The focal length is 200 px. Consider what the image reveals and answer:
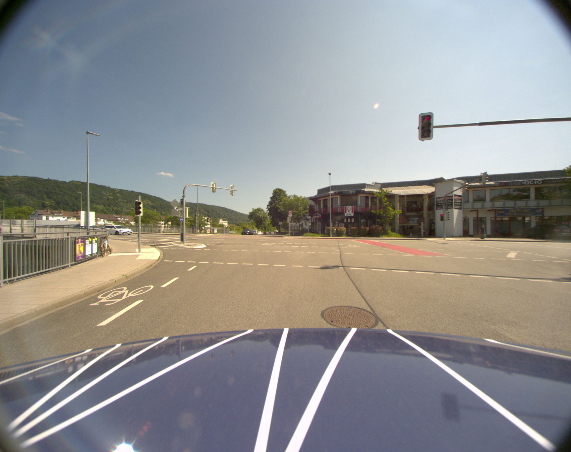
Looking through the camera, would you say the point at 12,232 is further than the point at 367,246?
Yes

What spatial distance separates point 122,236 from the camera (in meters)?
28.0

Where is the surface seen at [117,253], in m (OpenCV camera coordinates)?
(-10.36, 1.54, 12.31)

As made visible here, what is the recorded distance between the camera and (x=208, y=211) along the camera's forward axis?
3633 cm

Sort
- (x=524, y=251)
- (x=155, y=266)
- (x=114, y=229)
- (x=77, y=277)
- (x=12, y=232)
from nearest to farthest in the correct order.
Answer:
(x=77, y=277), (x=155, y=266), (x=524, y=251), (x=12, y=232), (x=114, y=229)

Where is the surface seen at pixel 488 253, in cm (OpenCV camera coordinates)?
(1155, 141, 1148)

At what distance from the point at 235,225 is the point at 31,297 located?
164ft

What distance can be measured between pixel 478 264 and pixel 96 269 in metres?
15.4

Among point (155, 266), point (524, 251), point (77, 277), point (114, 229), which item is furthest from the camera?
point (114, 229)

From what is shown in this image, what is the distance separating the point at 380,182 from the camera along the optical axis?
116 ft

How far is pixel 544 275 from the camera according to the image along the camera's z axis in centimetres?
665

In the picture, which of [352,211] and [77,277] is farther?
[352,211]

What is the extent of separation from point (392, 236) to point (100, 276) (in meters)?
29.4

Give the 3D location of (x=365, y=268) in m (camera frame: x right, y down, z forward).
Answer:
(2.98, 1.51, 7.56)

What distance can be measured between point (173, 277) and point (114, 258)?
6.11 m

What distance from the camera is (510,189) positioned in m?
30.2

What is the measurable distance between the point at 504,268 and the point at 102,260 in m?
17.4

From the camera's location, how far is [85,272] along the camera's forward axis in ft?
23.8

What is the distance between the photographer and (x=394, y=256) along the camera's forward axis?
34.0ft

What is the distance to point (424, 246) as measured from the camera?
14581mm

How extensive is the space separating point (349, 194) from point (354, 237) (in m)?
8.51

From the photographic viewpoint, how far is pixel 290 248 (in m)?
14.6

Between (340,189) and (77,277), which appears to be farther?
(340,189)
